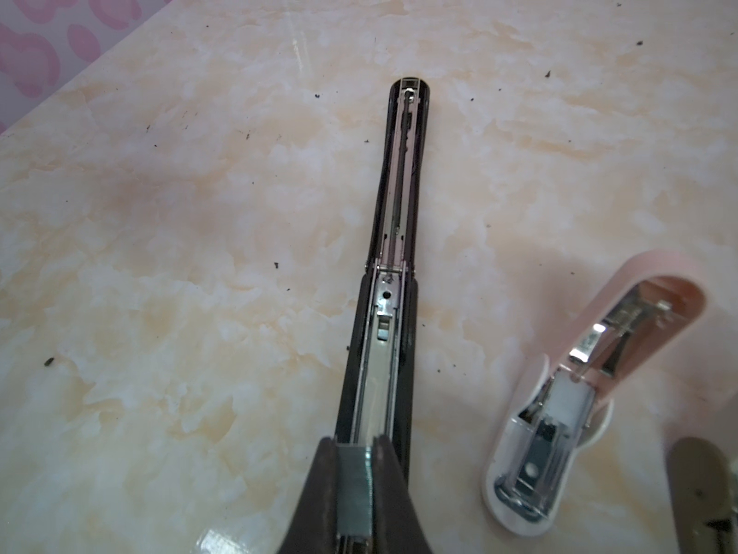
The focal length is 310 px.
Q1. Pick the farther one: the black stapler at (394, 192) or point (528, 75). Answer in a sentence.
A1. That would be point (528, 75).

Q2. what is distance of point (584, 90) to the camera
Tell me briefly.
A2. Around 24.3 centimeters.

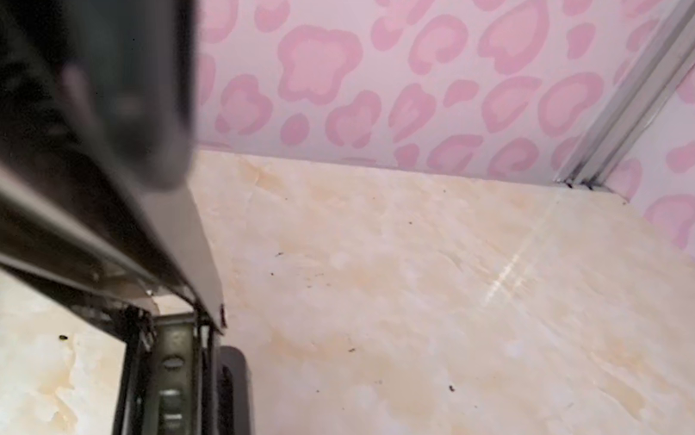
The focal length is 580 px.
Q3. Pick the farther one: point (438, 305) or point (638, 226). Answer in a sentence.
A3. That would be point (638, 226).

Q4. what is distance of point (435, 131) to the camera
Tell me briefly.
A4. Around 74.6 centimeters.

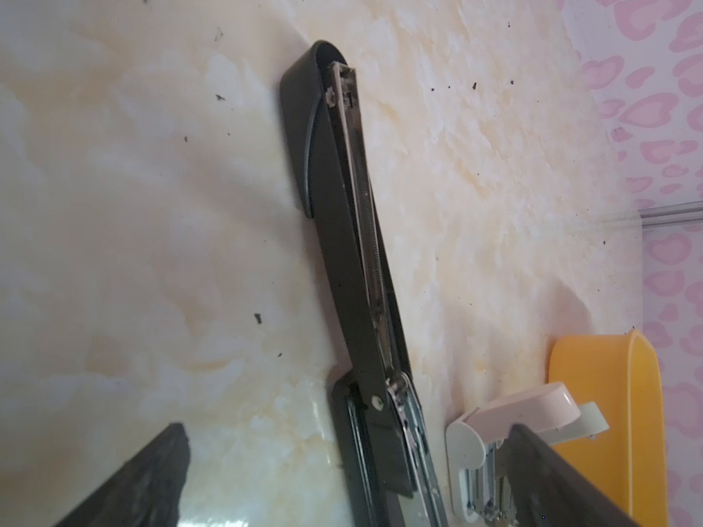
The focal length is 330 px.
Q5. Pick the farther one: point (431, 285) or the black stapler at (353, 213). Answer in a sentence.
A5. That would be point (431, 285).

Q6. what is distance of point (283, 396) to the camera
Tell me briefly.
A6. Around 14.5 centimeters.

